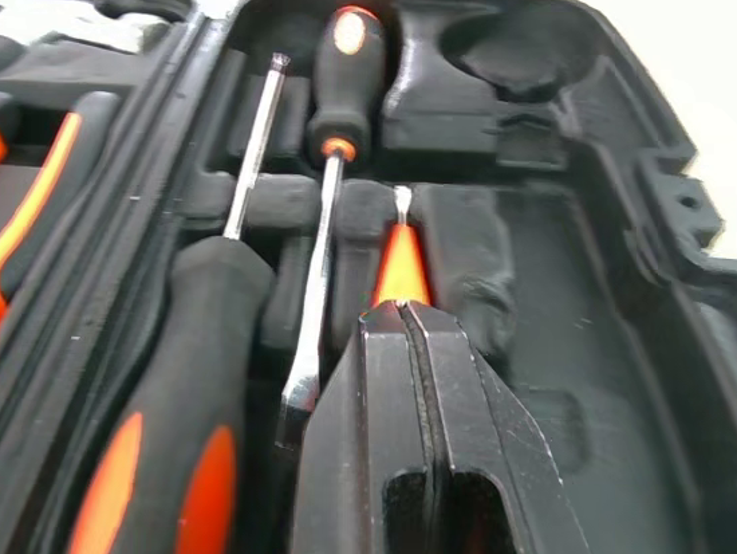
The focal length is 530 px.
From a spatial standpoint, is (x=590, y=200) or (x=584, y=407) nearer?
(x=584, y=407)

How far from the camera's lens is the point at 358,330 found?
86mm

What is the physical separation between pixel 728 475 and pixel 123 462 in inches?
4.32

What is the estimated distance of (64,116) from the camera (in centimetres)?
16.5

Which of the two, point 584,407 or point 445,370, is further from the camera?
point 584,407

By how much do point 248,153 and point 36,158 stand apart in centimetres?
6.8

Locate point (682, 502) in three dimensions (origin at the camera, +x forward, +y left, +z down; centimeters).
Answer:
(10.3, -6.2, 4.4)

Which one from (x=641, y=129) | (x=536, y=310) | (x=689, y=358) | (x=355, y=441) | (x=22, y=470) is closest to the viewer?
(x=355, y=441)

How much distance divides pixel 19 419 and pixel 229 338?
39mm

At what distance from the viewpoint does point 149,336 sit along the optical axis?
0.355 feet

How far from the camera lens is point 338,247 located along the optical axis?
0.425 feet

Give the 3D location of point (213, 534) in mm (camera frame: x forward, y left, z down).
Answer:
(85, 26, 42)

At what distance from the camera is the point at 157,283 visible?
0.384 feet

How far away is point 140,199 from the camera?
0.128 metres

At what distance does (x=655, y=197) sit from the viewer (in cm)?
13.3

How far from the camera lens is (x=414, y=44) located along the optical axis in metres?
0.189

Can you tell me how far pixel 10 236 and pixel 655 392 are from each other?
152 mm

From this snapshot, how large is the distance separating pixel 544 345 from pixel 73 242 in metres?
0.112

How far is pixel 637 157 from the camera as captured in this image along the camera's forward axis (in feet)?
0.477

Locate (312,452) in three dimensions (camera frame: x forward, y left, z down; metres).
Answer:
(0.060, 0.006, 0.020)

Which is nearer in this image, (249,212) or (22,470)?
(22,470)

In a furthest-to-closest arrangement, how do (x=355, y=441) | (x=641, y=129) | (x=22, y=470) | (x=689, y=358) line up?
1. (x=641, y=129)
2. (x=689, y=358)
3. (x=22, y=470)
4. (x=355, y=441)

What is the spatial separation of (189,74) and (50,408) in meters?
0.115
